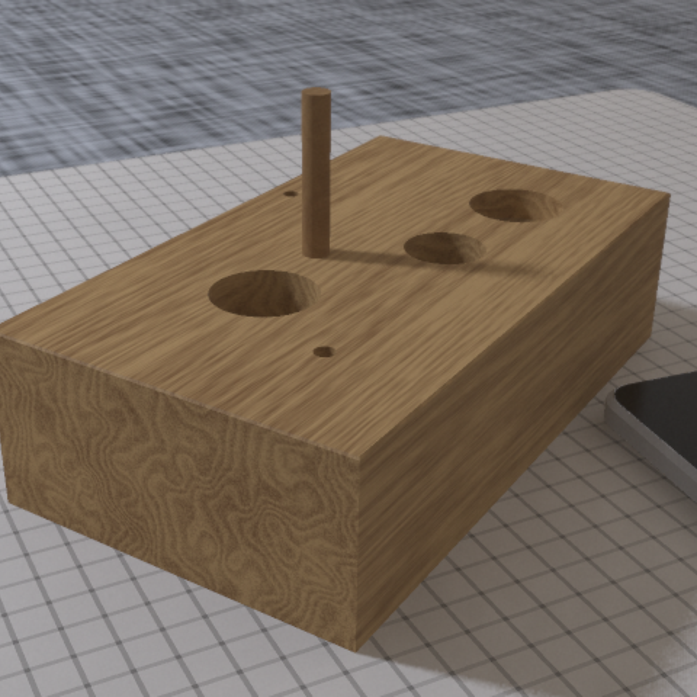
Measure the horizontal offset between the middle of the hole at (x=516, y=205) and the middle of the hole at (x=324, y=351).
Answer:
About 103 mm.
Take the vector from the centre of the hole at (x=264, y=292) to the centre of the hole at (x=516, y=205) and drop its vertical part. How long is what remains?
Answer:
About 89 mm.
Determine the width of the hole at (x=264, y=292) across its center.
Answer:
About 26 mm.
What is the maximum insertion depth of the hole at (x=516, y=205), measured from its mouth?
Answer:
About 9 mm.
